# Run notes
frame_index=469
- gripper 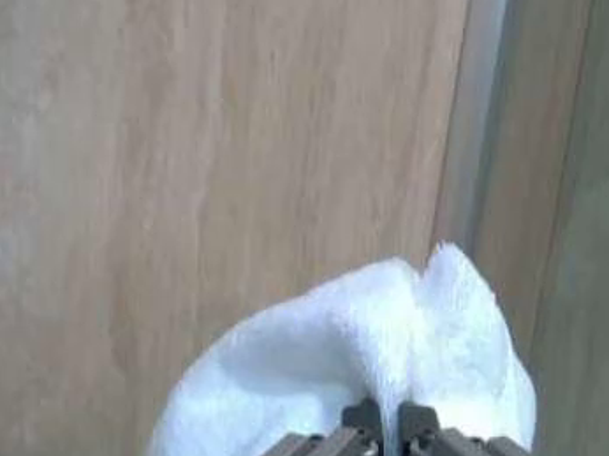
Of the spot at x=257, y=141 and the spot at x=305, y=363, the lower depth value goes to the spot at x=305, y=363.
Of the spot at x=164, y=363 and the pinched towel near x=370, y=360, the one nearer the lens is the pinched towel near x=370, y=360.
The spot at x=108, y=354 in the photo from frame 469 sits 32.7 centimeters from the camera.
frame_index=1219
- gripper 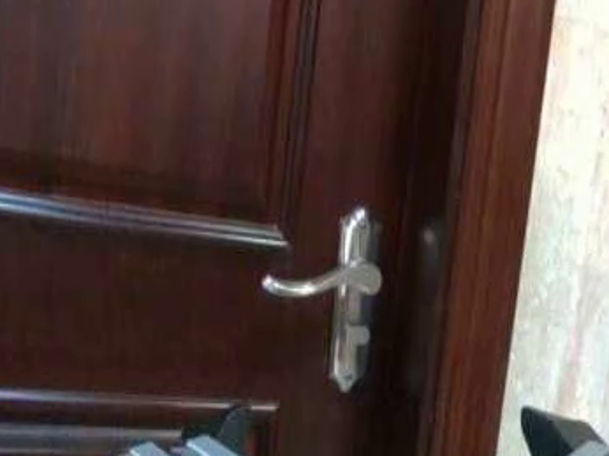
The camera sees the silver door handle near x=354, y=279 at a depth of 55.1 centimeters.
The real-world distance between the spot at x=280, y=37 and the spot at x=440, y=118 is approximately 16.5 centimeters.
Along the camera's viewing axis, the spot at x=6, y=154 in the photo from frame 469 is 26.3 centimeters out.
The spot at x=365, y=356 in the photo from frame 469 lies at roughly 19.2 centimeters from the camera.
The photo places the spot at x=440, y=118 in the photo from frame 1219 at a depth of 53.3 centimeters.
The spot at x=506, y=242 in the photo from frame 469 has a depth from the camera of 60.9 centimeters.
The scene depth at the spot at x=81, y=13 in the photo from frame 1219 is 53.3 centimeters.
